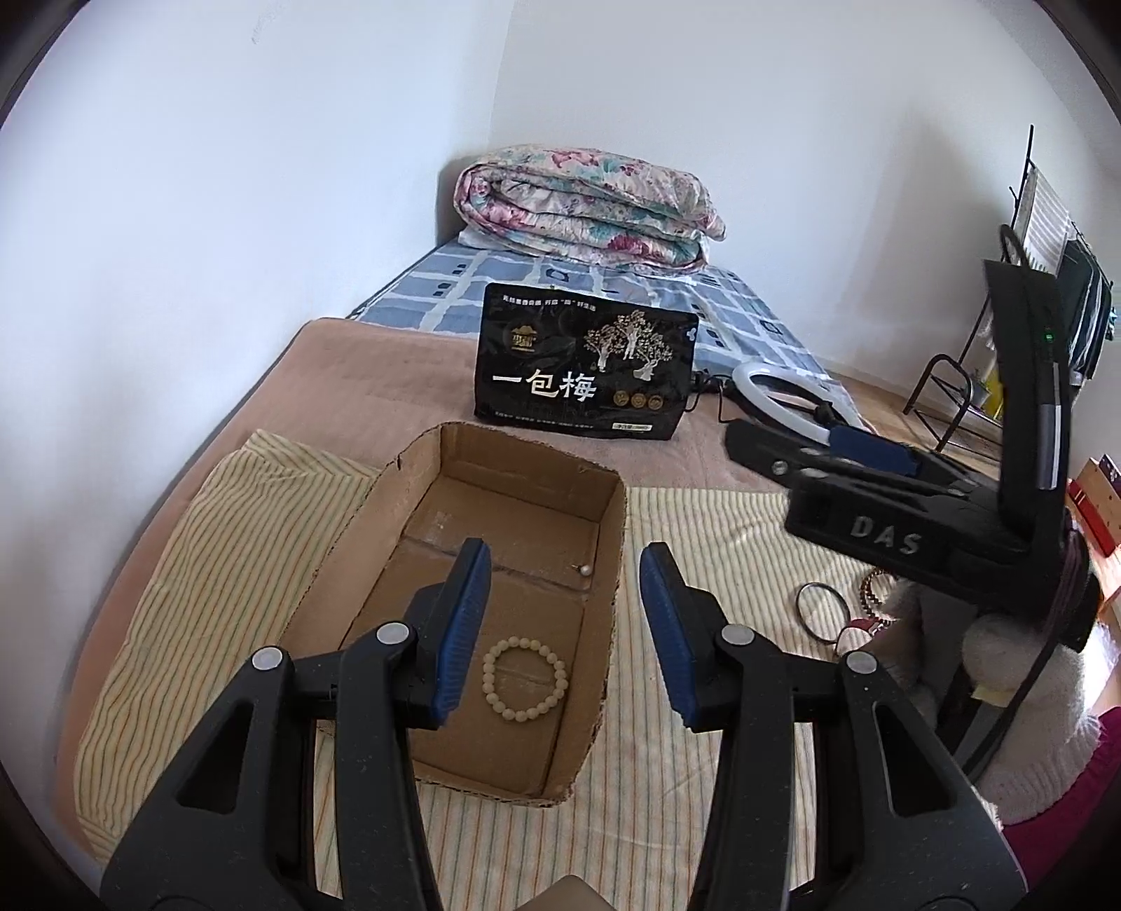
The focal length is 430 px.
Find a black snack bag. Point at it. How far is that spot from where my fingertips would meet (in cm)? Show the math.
Where the fingertips would meet: pixel (561, 554), depth ≈ 13.1 cm
Black snack bag: pixel (586, 361), depth ≈ 46.0 cm
Forward = object depth - fingertip depth = 46.0 - 13.1 = 32.9 cm
Right of the fingertips ≈ 2.6 cm
Down from the fingertips ≈ -12.1 cm
Total distance = sqrt(forward^2 + right^2 + down^2) = sqrt(32.9^2 + 2.6^2 + (-12.1)^2) = 35.2 cm
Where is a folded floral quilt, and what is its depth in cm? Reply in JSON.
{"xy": [589, 207], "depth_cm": 103.7}
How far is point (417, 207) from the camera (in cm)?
87.7
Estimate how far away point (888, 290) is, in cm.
149.7
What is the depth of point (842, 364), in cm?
177.4
